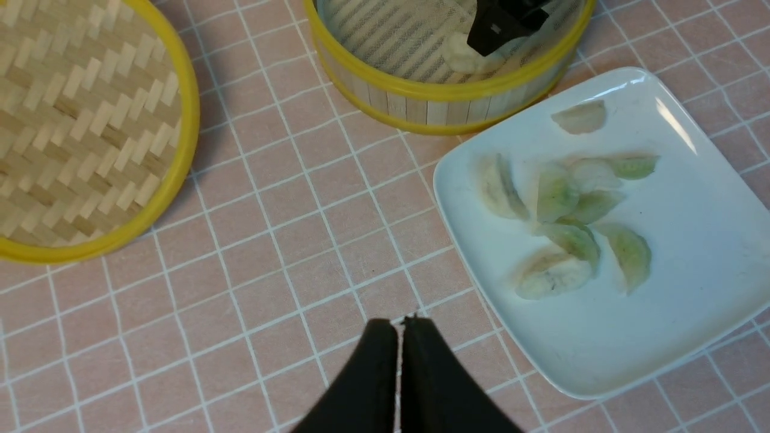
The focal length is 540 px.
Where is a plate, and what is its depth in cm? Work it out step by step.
Position in the image: (692, 289)
Edge pixels: (533, 107), (691, 355)
Size in the image = √((691 − 533)² + (355 − 107)²) = 294 px
Actual size ≈ 24.0 cm
Distance = focal length × actual size ÷ size in the image = 540 × 24.0 ÷ 294 = 44.1 cm
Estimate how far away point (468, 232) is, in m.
0.461
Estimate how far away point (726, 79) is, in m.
0.511
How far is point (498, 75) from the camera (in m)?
0.487
